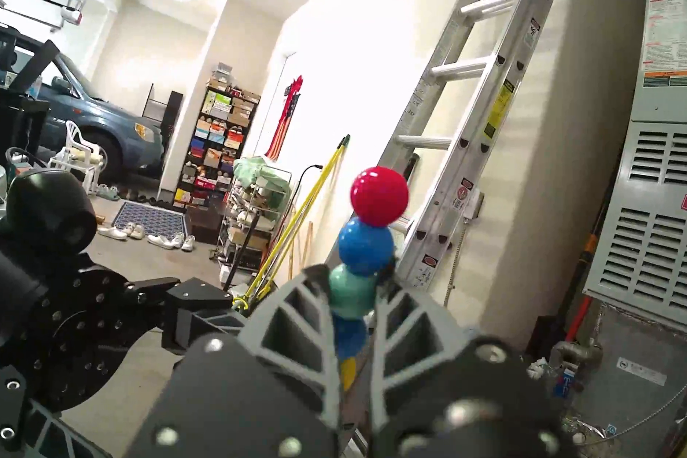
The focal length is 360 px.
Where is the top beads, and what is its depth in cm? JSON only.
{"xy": [379, 199], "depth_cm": 9.4}
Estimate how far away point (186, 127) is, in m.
5.086
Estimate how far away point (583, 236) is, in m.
1.380
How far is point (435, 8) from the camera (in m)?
1.884
